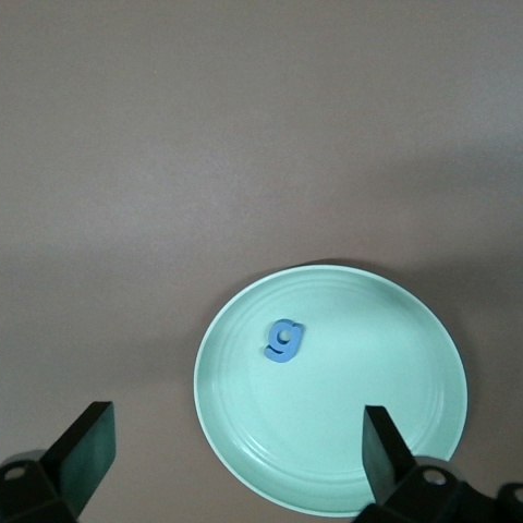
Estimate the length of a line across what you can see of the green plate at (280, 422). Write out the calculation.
Actual size ~ 19.8 cm
Edge pixels: (216, 452), (436, 319)
Apparent size = sqrt((436 - 216)**2 + (452 - 319)**2) = 257 px
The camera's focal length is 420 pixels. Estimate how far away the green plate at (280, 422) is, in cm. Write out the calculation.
Depth = focal length * actual size / apparent size = 420 * 19.8 / 257 = 32.4 cm
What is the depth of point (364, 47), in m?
0.292
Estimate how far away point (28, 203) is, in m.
0.352
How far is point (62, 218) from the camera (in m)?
0.350
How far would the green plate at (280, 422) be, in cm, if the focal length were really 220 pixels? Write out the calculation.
Depth = focal length * actual size / apparent size = 220 * 19.8 / 257 = 16.9 cm
